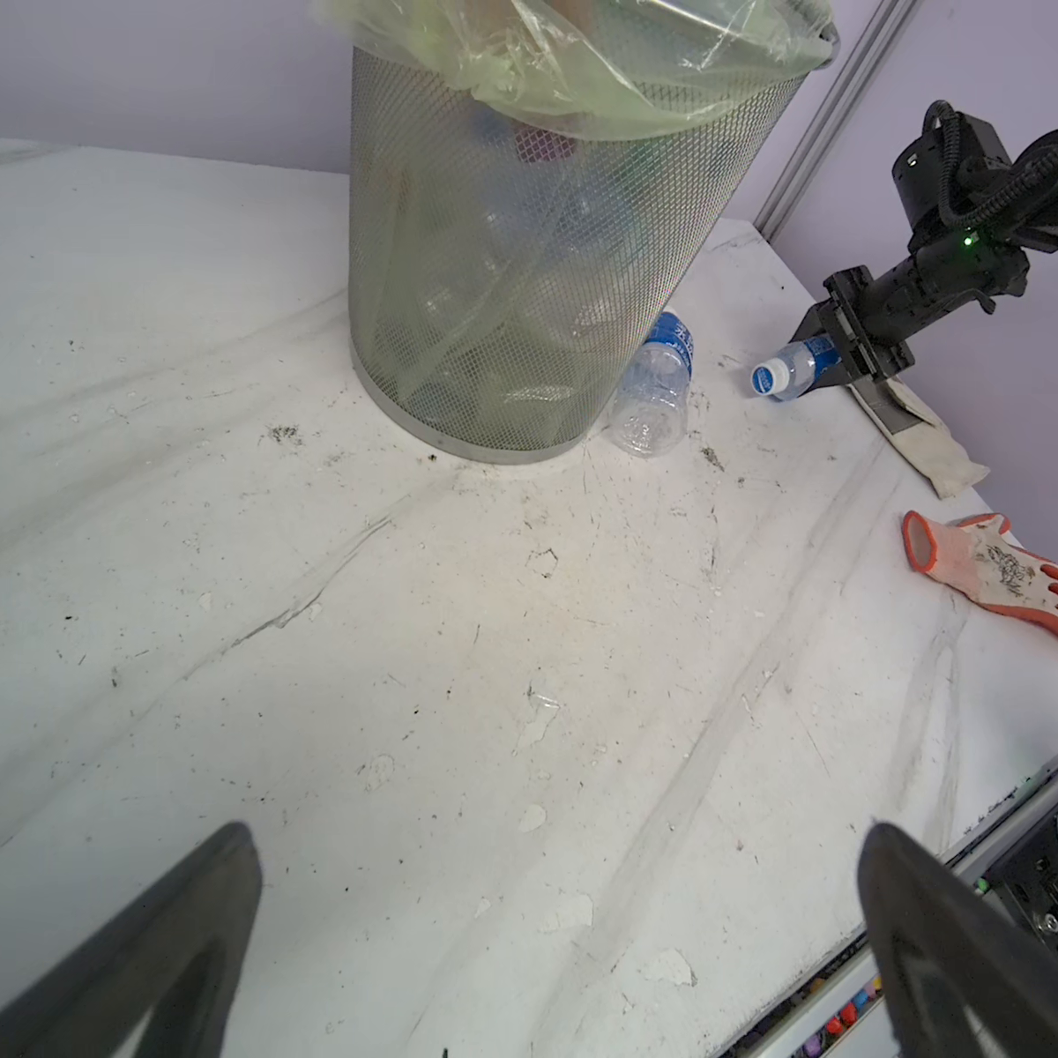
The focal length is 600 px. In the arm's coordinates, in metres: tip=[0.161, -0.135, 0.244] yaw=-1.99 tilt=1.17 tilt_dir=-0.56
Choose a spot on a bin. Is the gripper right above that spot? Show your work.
Bin: at (530, 274)
Spot straight below the gripper: (385, 978)
Offset right in the image: about 0.008 m
Offset up in the image: about 0.285 m
Image right, in the arm's axes = (cos(yaw), sin(yaw)) = (cos(-1.99), sin(-1.99)) = (-0.407, -0.913)
Image up, in the arm's axes = (-sin(yaw), cos(yaw)) = (0.913, -0.407)
Move = offset right * image right + offset up * image up = 0.008 * (-0.407, -0.913) + 0.285 * (0.913, -0.407) = (0.257, -0.123) m
Goal = tip + move = (0.161, -0.135) + (0.257, -0.123) = (0.418, -0.258) m
Length of the move = sqrt(0.257^2 + (-0.123)^2) = 0.285 m
Lined up (within 0.02 m)? 0.285 >= 0.02, so no
